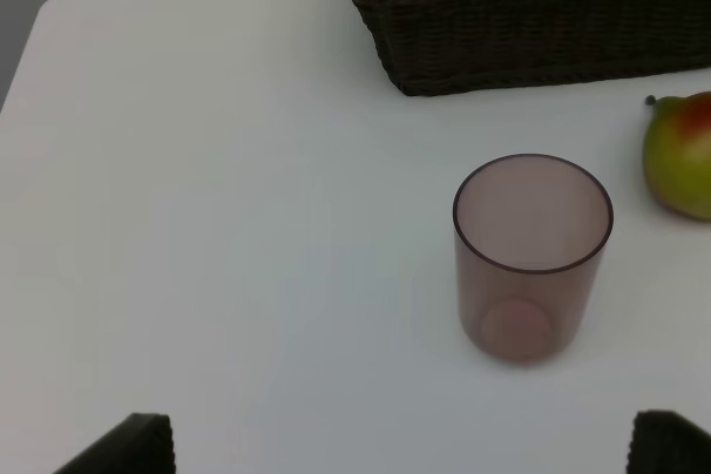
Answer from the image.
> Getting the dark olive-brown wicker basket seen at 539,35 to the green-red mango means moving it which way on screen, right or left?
Right
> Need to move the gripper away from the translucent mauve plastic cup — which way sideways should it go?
Left
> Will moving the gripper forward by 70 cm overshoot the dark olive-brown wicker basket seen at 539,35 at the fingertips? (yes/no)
Yes
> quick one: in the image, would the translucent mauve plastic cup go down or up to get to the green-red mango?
Up
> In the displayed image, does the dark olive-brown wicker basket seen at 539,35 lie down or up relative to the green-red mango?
Up
